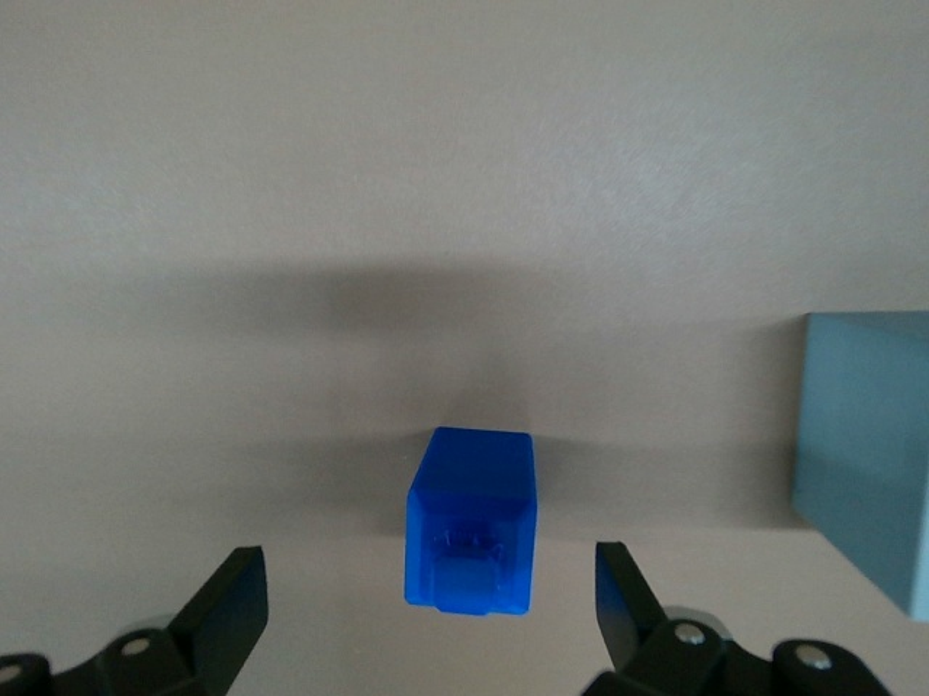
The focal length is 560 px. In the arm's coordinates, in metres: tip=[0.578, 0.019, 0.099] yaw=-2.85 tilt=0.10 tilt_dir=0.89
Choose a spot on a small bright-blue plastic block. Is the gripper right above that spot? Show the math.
Small bright-blue plastic block: pixel (472, 508)
Where the gripper would land: (454, 477)
Gap right in the image ≈ 0.007 m
Gap up in the image ≈ -0.006 m
Image right, in the arm's axes = (cos(yaw), sin(yaw)) = (cos(-2.85), sin(-2.85)) = (-0.958, -0.287)
Image up, in the arm's axes = (-sin(yaw), cos(yaw)) = (0.287, -0.958)
Move = gap right × image right + gap up × image up = 0.007 × (-0.958, -0.287) + (-0.006) × (0.287, -0.958) = (-0.008, 0.004) m
New position = tip + move = (0.578, 0.019) + (-0.008, 0.004) = (0.570, 0.023) m
Length of the move = √((-0.008)² + 0.004²) = 0.009 m
Lined up (within 0.02 m)? 0.009 < 0.02, so yes
